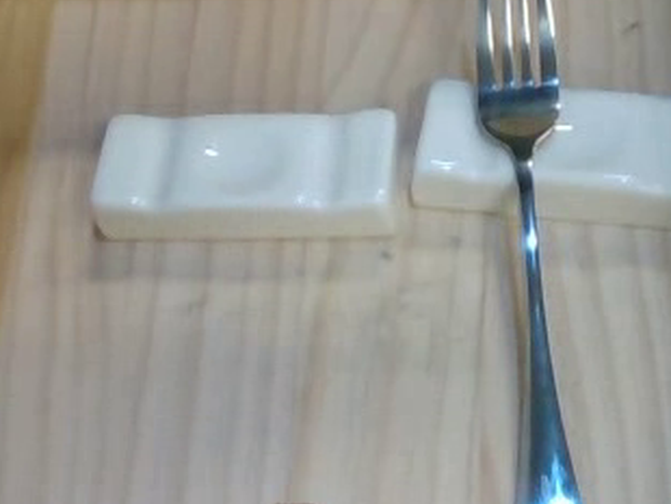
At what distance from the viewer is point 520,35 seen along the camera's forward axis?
44.3 cm

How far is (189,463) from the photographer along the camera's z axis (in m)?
0.427

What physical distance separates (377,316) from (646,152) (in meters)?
0.103

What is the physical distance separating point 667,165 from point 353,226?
0.105 m

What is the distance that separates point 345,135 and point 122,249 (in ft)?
0.292

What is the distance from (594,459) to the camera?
406mm

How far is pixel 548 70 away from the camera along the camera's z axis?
0.437m

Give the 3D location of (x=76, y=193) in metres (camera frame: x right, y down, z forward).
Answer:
(-0.093, -0.021, 0.477)

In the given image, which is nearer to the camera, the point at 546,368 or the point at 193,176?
the point at 546,368

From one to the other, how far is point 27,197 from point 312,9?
0.126 metres

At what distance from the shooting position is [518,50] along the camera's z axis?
0.442m

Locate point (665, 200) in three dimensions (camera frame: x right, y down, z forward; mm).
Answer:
(107, -17, 423)

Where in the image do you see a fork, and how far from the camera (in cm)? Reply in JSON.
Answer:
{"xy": [535, 288], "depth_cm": 42.4}

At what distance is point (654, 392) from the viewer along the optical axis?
41.3 centimetres

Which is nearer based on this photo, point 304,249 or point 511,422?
point 511,422

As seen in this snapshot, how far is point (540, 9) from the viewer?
442 mm

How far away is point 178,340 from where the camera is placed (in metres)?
0.447
